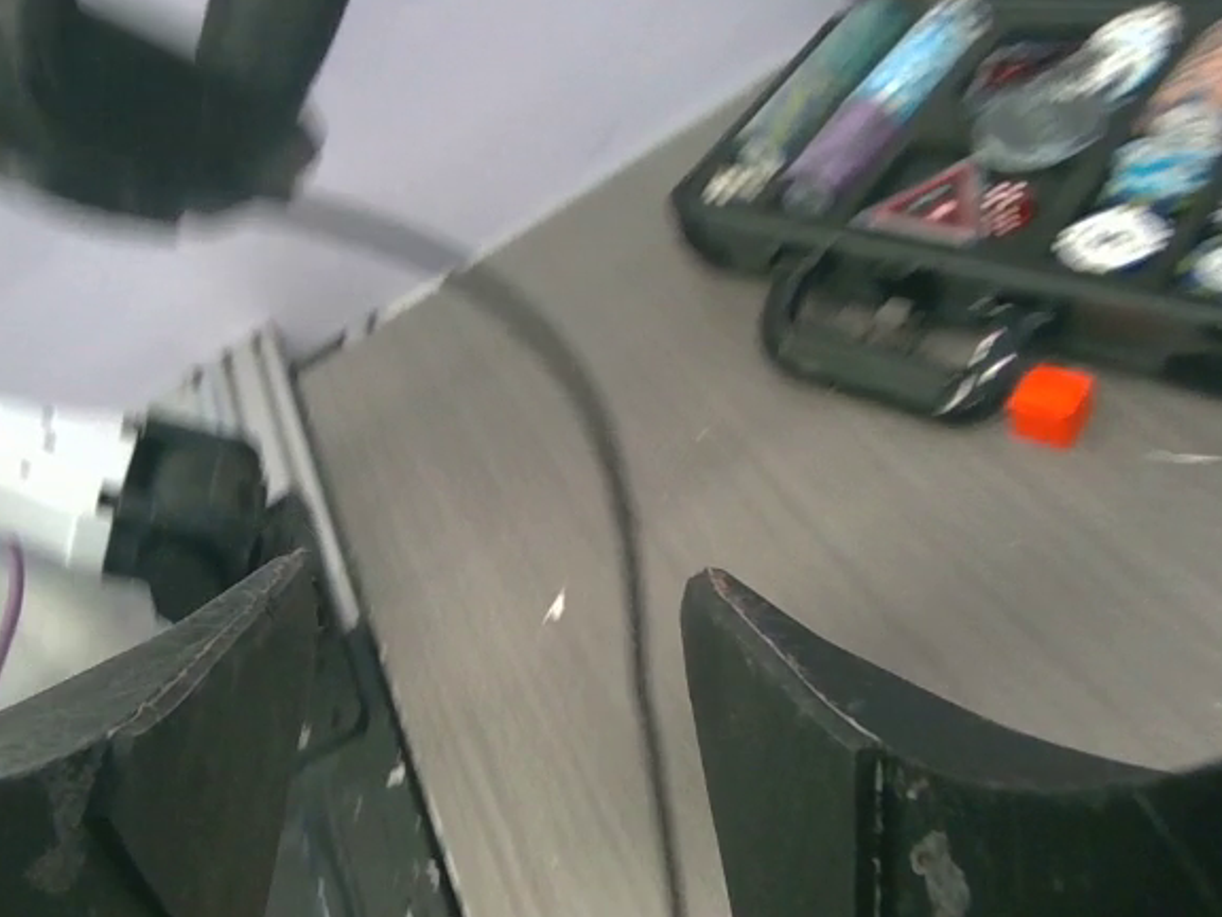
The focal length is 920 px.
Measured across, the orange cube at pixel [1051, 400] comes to 3 cm.
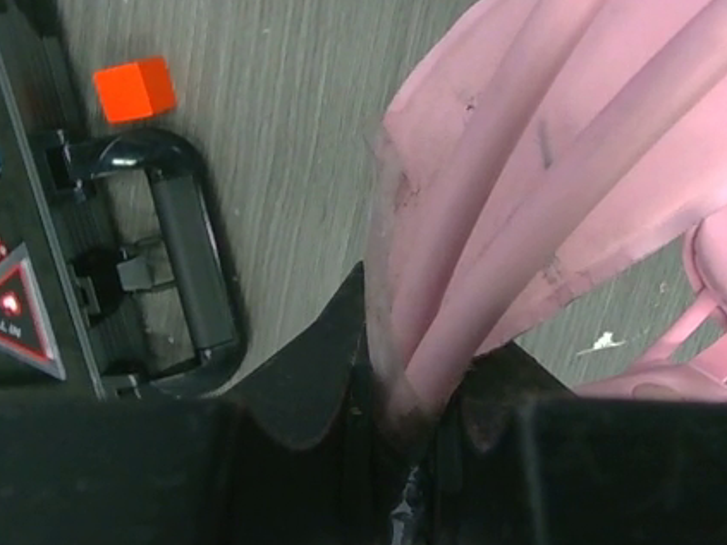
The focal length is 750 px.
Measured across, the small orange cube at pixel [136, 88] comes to 3 cm.
